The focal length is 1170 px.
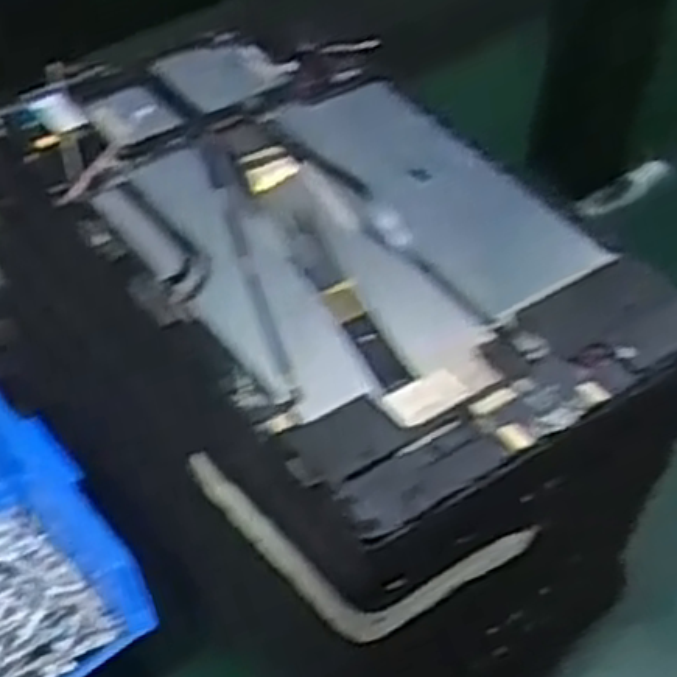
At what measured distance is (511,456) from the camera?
13.55 inches

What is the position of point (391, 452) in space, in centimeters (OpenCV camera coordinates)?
(1.5, 3.3, 34.1)

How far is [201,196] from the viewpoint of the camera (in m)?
0.417

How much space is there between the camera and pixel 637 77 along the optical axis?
624mm

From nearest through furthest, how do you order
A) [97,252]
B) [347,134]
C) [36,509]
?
1. [97,252]
2. [347,134]
3. [36,509]

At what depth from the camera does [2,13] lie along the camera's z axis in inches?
33.38

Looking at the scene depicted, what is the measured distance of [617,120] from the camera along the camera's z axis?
25.37 inches

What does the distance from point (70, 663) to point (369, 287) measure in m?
0.190

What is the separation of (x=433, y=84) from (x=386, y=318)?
1.620 ft

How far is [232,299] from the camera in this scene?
387 millimetres

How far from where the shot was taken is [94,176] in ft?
1.367

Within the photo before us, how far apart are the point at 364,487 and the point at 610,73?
359 millimetres

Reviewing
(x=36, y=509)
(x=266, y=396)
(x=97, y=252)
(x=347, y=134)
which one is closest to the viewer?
(x=266, y=396)

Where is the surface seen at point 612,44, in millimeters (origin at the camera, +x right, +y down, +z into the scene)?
(132, -142, 603)

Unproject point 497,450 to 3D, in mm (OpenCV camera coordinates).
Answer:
(46, 33, 346)

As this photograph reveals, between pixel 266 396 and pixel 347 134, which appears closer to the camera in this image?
pixel 266 396

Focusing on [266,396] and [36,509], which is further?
[36,509]

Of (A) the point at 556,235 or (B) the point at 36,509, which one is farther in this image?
(B) the point at 36,509

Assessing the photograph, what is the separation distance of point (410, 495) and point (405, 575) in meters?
0.039

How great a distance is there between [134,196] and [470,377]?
0.137 meters

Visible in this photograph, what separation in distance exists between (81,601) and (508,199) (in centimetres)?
23.3

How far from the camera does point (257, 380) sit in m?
0.360

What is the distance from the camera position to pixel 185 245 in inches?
15.84
